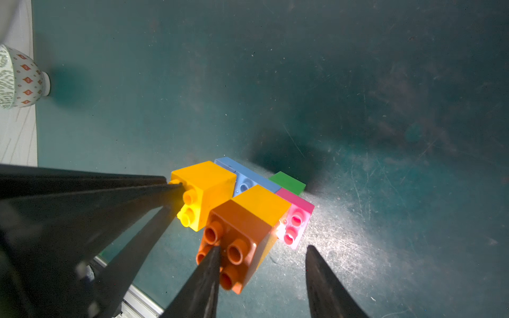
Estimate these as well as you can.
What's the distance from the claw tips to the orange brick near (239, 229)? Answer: 22 millimetres
